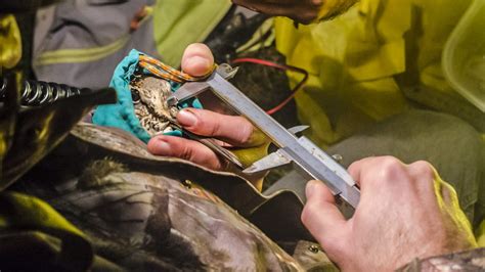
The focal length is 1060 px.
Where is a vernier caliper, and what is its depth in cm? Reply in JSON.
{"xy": [276, 134], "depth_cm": 87.7}
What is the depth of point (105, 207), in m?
0.827
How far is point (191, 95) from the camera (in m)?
0.887
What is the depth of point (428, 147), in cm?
91.6
